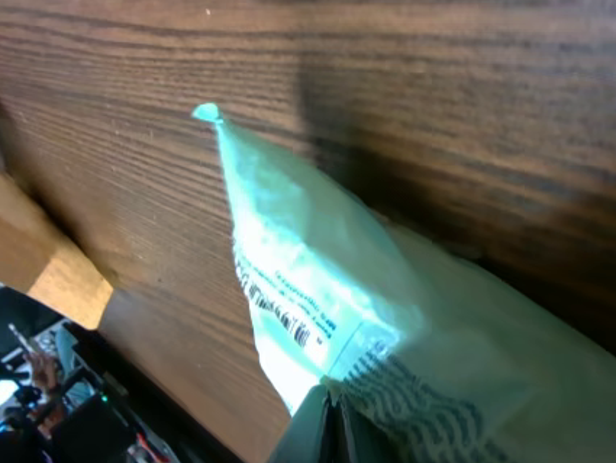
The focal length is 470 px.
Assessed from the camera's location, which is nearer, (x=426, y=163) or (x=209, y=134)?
(x=426, y=163)

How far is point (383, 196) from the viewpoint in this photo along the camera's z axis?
0.097 metres

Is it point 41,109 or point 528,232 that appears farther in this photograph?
point 41,109

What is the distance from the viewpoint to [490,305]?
2.90 inches

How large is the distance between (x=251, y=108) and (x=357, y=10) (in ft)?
0.134

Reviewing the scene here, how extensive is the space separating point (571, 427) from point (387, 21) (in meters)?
0.066

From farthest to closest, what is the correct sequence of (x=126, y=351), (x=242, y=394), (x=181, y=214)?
(x=126, y=351)
(x=242, y=394)
(x=181, y=214)

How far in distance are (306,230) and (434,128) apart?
0.093ft

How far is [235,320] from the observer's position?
197 mm

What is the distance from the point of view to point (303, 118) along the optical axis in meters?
0.102

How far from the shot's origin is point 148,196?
189 millimetres

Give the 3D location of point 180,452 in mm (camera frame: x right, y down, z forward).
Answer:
(-109, 189, 405)

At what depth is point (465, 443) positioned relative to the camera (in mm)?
65

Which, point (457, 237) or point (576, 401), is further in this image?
point (457, 237)

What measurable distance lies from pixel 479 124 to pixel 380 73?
20 millimetres

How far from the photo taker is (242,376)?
0.232m

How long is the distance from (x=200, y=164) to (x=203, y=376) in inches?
7.14

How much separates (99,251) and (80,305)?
0.042 meters

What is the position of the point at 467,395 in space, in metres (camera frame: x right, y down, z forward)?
(0.023, 0.023, 0.065)

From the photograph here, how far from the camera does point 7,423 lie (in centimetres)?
42.1

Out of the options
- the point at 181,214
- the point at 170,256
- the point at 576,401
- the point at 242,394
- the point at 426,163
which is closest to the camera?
the point at 576,401

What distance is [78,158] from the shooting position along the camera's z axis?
0.224m

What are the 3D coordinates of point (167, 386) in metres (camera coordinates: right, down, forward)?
(-0.114, 0.127, 0.388)
